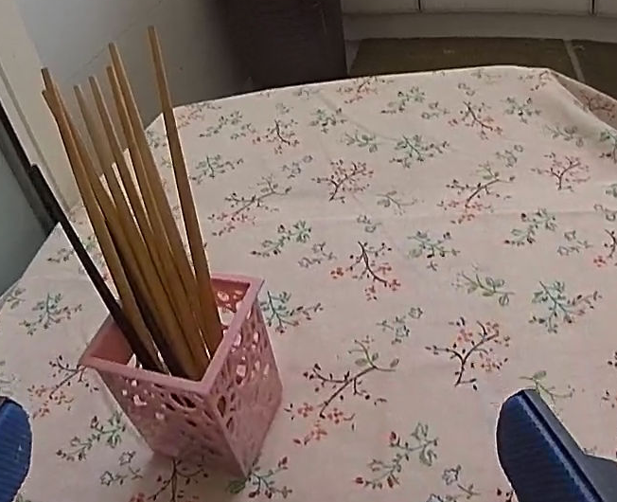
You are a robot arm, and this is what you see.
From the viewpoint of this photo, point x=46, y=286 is 48.9 cm away.
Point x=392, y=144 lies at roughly 55.1 cm from the camera.
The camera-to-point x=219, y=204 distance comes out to 53.6 cm.
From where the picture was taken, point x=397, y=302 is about 41.3 cm away.
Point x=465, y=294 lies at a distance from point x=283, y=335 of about 13.3 cm.
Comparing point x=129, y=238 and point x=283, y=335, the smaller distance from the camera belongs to point x=129, y=238.
